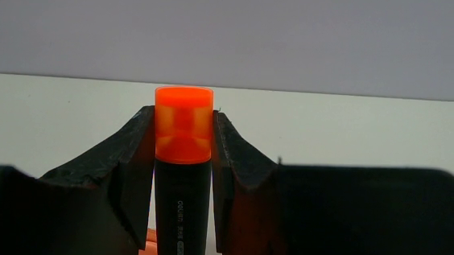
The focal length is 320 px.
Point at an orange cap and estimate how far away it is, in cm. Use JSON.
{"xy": [183, 108], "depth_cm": 13.3}
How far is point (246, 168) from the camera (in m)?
0.081
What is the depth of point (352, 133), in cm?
35.4
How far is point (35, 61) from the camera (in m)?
0.386
